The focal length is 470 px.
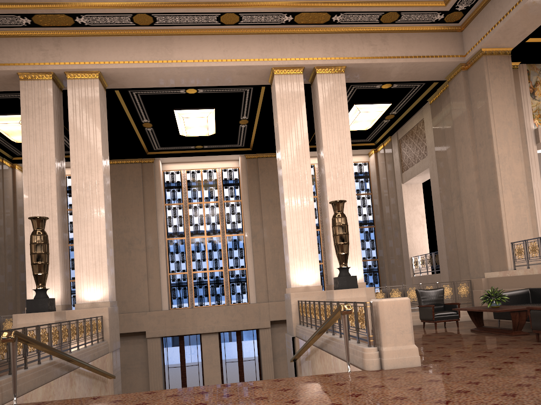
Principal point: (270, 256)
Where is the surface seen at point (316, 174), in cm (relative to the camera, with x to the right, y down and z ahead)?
(183, -327, 1863)

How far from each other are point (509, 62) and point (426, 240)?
21.5 feet

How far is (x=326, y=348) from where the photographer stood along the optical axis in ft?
24.3

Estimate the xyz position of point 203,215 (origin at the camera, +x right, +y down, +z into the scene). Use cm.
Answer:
(-261, -157, 1801)

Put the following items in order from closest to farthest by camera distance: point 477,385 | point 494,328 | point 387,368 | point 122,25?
point 477,385 < point 387,368 < point 494,328 < point 122,25

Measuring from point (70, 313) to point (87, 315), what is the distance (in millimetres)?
351

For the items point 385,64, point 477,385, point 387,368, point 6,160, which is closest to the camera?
point 477,385

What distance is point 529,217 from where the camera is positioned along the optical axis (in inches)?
422

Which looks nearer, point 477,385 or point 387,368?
point 477,385

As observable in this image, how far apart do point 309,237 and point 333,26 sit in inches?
200

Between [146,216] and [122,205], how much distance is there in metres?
0.92

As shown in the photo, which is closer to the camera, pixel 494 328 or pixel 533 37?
pixel 494 328

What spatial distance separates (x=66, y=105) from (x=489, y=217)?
11.1 m

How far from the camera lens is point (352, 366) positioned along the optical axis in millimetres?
5827

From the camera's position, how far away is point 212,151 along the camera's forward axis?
17.4 metres

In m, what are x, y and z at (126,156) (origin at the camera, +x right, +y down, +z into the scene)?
(-5.23, -3.60, 16.91)

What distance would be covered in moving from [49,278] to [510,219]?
10.4 m

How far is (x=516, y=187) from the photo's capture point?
423 inches

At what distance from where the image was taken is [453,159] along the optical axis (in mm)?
12605

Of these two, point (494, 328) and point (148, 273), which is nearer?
point (494, 328)

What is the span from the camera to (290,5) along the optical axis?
10222 mm

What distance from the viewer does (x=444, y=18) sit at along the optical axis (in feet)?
36.6

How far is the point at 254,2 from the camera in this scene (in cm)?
1010
